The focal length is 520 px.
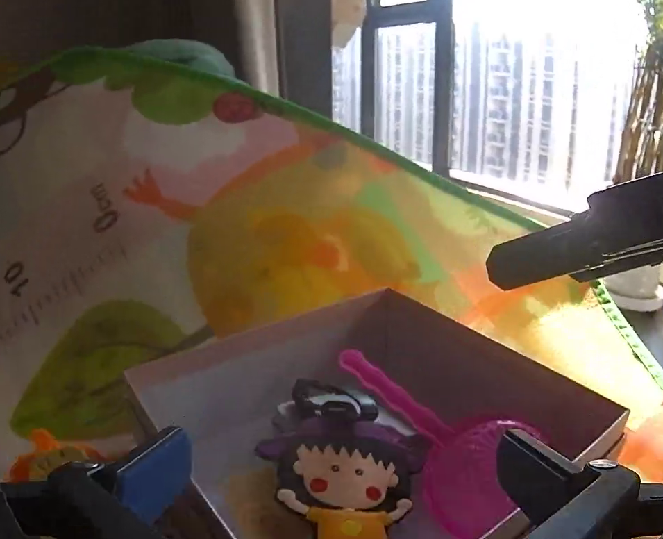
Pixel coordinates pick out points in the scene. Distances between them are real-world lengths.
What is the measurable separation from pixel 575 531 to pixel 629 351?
0.37m

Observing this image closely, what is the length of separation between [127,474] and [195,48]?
24.82 inches

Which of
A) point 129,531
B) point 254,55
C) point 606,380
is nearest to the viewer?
point 129,531

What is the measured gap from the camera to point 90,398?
36.5cm

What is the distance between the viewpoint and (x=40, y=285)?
406 mm

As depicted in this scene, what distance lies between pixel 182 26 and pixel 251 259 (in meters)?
0.66

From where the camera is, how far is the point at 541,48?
2.26 metres

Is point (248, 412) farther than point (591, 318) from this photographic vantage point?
No

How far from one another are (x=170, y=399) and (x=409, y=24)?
2955 millimetres

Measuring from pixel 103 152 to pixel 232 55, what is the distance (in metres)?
0.36

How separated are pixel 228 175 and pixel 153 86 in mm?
140

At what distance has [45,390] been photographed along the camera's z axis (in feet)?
1.21

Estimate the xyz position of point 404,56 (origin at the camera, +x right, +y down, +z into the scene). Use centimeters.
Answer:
(43.4, -129.4, 295.1)

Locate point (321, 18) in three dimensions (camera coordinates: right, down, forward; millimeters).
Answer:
(-24, -559, 1064)

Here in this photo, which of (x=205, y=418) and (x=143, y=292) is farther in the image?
(x=143, y=292)

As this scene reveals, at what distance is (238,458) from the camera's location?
0.29 metres

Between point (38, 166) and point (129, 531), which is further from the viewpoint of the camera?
point (38, 166)

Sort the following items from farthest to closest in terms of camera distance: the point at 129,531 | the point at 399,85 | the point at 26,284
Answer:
the point at 399,85 → the point at 26,284 → the point at 129,531

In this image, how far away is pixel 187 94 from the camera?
473 mm

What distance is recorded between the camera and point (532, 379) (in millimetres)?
279

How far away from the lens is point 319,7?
1.05 m

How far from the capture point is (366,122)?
11.143 ft

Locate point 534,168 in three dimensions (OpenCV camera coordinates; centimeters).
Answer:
(104.1, -53.5, 251.8)
